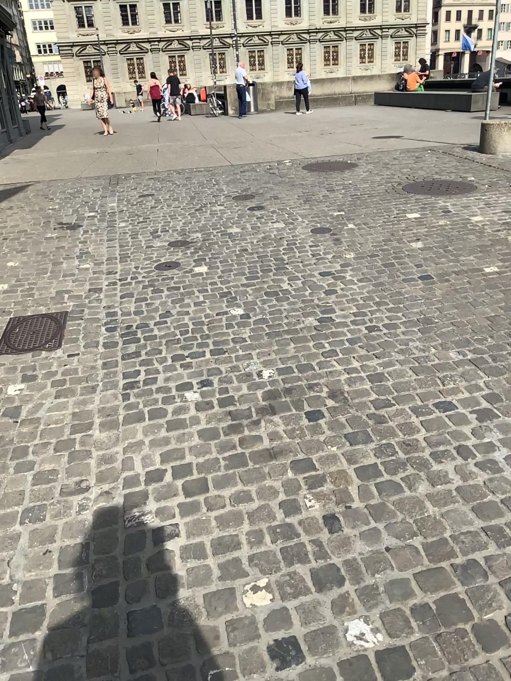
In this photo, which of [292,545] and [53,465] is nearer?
[292,545]

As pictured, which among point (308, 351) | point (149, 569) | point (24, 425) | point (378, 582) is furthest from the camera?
point (308, 351)

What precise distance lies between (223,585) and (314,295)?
2219mm

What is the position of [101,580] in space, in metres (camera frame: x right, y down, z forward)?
(-0.49, 0.78, 1.79)

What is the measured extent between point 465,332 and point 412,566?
5.37ft

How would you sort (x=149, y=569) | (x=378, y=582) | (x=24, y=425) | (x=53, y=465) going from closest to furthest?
1. (x=378, y=582)
2. (x=149, y=569)
3. (x=53, y=465)
4. (x=24, y=425)

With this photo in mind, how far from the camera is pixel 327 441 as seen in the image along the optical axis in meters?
2.34

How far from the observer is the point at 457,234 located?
14.9ft

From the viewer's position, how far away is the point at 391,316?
3305mm

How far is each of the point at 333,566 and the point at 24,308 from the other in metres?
2.77

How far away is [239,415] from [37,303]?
1.96 metres

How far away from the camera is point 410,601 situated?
164 centimetres

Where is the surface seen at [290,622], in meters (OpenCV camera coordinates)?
(0.10, 0.82, 1.61)

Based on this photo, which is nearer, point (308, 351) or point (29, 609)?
point (29, 609)

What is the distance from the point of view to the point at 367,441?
231 centimetres

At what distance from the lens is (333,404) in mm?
2568

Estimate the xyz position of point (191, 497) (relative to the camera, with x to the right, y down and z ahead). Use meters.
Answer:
(-0.23, 0.61, 2.10)

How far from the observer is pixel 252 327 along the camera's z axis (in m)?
3.31

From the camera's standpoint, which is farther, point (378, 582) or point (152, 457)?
point (152, 457)

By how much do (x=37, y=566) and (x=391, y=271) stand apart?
2.90 metres

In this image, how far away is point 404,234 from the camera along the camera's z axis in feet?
15.1

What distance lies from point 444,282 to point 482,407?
4.69 feet

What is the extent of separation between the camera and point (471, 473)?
2092mm
